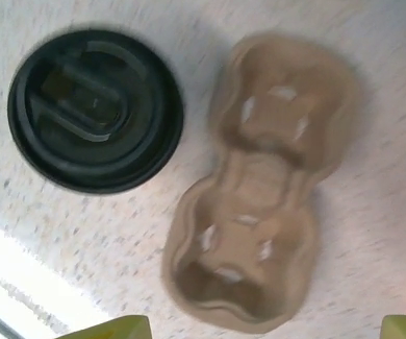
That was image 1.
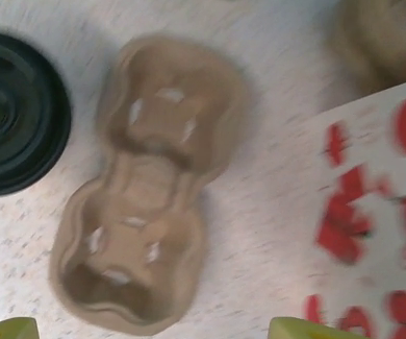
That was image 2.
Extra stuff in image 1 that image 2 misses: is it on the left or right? left
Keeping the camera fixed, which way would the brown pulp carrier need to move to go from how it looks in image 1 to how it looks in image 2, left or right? left
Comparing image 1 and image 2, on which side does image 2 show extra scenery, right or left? right
